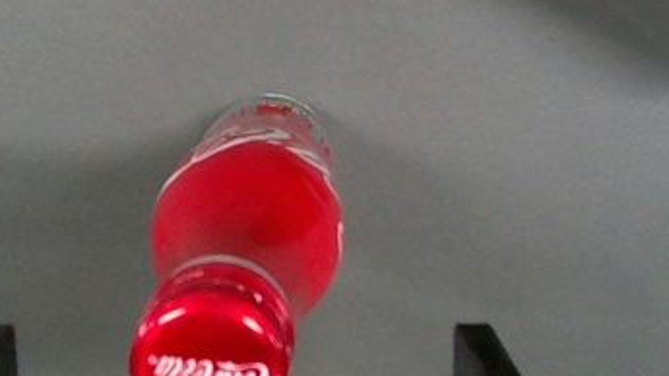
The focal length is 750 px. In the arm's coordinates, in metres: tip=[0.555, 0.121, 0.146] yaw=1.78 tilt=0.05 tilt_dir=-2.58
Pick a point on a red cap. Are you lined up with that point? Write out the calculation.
Red cap: pixel (212, 347)
Going straight down, the gripper lands at: (227, 338)
Offset right in the picture ≈ 0.000 m
Offset up in the picture ≈ 0.010 m
Picture right, in the arm's axes = (cos(yaw), sin(yaw)) = (cos(1.78), sin(1.78)) = (-0.208, 0.978)
Picture up, in the arm's axes = (-sin(yaw), cos(yaw)) = (-0.978, -0.208)
Move = offset right × picture right + offset up × picture up = 0.000 × (-0.208, 0.978) + 0.010 × (-0.978, -0.208) = (-0.010, -0.002) m
Target = tip + move = (0.555, 0.121) + (-0.010, -0.002) = (0.545, 0.119) m
Length of the move = √((-0.010)² + (-0.002)²) = 0.010 m
Lined up (within 0.02 m)? 0.010 < 0.02, so yes
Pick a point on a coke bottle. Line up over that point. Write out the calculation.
Coke bottle: pixel (247, 235)
Going straight down, the gripper lands at: (227, 338)
Offset right in the picture ≈ 0.004 m
Offset up in the picture ≈ 0.018 m
Picture right, in the arm's axes = (cos(yaw), sin(yaw)) = (cos(1.78), sin(1.78)) = (-0.208, 0.978)
Picture up, in the arm's axes = (-sin(yaw), cos(yaw)) = (-0.978, -0.208)
Move = offset right × picture right + offset up × picture up = 0.004 × (-0.208, 0.978) + 0.018 × (-0.978, -0.208) = (-0.018, 0.000) m
Target = tip + move = (0.555, 0.121) + (-0.018, 0.000) = (0.537, 0.121) m
Length of the move = √((-0.018)² + 0.000²) = 0.018 m
Lined up before moving (within 0.02 m)? 0.018 < 0.02, so yes
